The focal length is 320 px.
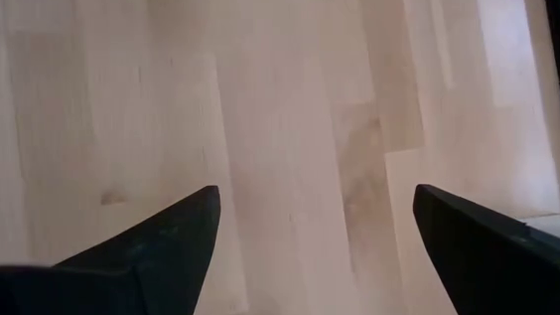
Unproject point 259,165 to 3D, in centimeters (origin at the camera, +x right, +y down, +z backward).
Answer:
(-1.6, 0.6, -26.4)

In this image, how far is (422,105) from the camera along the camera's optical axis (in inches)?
12.22

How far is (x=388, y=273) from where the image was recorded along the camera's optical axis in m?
0.291

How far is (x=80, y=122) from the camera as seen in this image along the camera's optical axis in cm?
23.1

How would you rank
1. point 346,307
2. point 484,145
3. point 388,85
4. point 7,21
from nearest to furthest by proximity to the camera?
point 7,21
point 346,307
point 388,85
point 484,145

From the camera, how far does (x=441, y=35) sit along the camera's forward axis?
0.321m

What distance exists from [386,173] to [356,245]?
71 mm

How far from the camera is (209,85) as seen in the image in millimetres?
256

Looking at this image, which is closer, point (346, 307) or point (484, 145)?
point (346, 307)

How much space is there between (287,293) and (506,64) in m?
0.329

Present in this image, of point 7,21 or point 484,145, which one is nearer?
point 7,21

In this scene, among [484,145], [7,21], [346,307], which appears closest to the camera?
[7,21]

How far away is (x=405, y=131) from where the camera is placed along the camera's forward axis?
30.4cm

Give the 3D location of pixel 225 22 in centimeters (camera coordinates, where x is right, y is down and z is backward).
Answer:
(-4.4, -11.0, -26.3)

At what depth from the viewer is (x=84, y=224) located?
0.229 meters

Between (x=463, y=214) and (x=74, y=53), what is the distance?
0.859 ft

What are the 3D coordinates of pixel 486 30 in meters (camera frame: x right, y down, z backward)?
(0.220, -0.136, -0.337)

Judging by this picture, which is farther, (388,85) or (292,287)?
(388,85)

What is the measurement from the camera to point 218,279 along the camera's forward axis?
0.251 m

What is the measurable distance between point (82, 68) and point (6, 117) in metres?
0.059

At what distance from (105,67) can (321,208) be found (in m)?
0.201

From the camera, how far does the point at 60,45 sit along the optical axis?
0.754ft

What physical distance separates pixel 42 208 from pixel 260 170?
0.155 meters
